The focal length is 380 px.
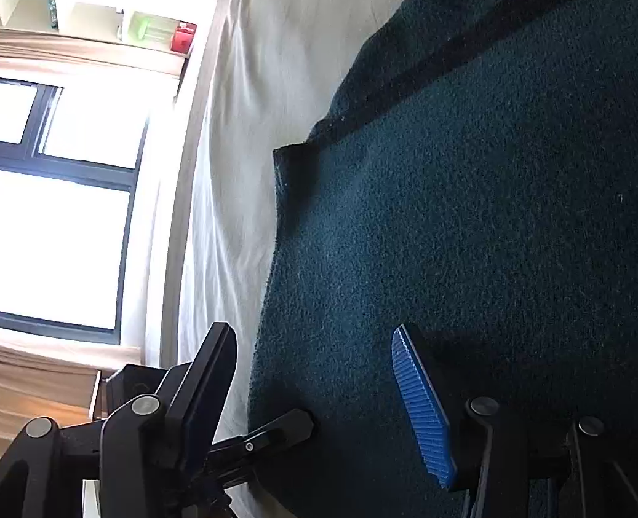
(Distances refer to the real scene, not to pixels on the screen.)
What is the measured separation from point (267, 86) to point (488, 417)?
435 millimetres

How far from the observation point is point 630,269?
0.285 feet

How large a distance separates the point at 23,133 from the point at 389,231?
274.1 centimetres

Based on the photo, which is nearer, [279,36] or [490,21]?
[490,21]

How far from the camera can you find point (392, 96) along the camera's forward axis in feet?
0.64

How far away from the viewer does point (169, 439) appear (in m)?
0.07

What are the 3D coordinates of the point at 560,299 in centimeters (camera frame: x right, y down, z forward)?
(8.1, 1.5, 10.9)

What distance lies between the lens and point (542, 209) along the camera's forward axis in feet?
0.39

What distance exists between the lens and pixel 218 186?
51.8cm

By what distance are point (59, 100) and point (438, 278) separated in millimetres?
2784

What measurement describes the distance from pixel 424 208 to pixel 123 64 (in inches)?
100.96

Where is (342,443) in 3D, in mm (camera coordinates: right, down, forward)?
(13, 103, 194)

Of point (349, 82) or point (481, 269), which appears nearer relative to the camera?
point (481, 269)

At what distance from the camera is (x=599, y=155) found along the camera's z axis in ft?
0.32

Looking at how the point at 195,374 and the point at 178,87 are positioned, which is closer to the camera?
the point at 195,374

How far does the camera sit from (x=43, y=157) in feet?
6.40

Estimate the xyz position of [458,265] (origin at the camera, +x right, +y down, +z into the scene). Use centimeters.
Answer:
(5.7, 0.3, 15.0)

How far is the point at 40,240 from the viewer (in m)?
1.91

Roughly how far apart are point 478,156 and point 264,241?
0.818 ft

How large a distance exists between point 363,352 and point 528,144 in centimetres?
12.9

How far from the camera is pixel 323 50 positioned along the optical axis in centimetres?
30.6

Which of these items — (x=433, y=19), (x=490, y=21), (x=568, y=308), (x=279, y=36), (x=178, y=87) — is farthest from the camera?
(x=178, y=87)

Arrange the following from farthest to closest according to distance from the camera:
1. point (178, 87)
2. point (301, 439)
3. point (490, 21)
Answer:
1. point (178, 87)
2. point (301, 439)
3. point (490, 21)
